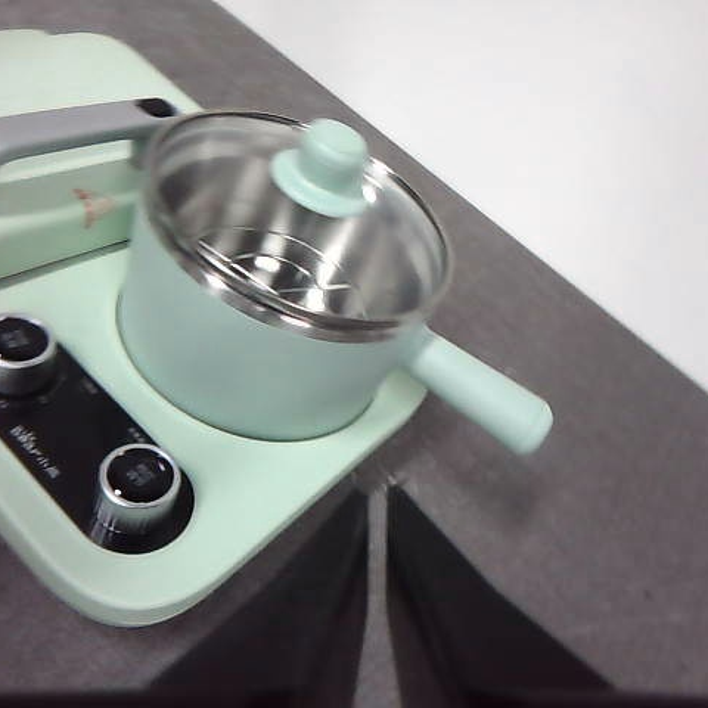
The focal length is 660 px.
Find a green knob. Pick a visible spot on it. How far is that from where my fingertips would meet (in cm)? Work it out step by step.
Where the fingertips would meet: pixel (380, 511), depth: about 12.3 cm
Green knob: pixel (319, 173), depth: about 30.4 cm
Ahead = object depth - fingertip depth = 30.4 - 12.3 = 18.1 cm
Right of the fingertips: about -2.6 cm
Down from the fingertips: about -11.1 cm
Distance = sqrt(ahead^2 + right^2 + down^2) = sqrt(18.1^2 + (-2.6)^2 + (-11.1)^2) = 21.4 cm
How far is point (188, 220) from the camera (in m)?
0.338
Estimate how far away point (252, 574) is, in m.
0.348
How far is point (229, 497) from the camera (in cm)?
30.9
